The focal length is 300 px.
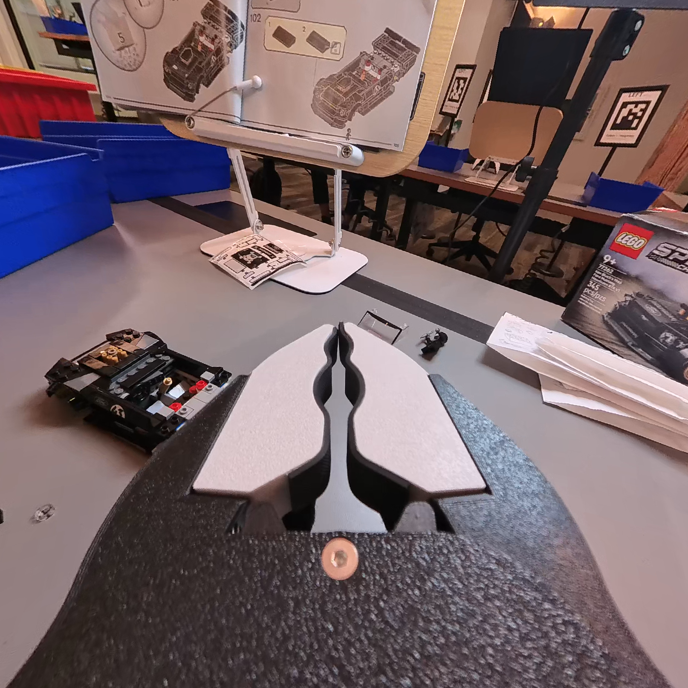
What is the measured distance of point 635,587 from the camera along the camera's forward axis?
177 mm

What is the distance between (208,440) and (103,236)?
532 mm

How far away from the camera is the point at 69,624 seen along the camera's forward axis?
4.5 cm

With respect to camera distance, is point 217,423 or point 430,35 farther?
point 430,35

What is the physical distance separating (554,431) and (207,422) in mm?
288

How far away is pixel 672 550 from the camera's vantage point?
19.7cm

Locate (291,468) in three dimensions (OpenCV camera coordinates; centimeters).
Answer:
(-1.2, 2.8, 6.7)

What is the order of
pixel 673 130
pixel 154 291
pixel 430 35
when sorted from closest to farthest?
pixel 430 35, pixel 154 291, pixel 673 130

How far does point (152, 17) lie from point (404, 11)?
10.20 inches

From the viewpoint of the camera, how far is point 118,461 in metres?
0.192

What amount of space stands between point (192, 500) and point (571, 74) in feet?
5.458

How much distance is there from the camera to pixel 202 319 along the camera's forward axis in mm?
321

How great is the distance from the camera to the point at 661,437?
0.265 m

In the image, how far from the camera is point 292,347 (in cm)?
10.9

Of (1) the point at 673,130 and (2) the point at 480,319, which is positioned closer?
(2) the point at 480,319

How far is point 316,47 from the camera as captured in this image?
30.7 cm

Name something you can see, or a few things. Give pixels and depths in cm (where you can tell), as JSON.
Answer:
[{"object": "book stand", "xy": [327, 272], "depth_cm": 44.0}, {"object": "folded paper bags", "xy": [604, 384], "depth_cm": 27.2}, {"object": "clear round stud", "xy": [43, 512]}, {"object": "grey bench", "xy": [174, 309], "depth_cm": 32.9}, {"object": "half-built black car", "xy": [135, 387], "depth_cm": 20.8}]

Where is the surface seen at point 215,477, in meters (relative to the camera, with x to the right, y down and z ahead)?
(-0.028, 0.029, 0.066)
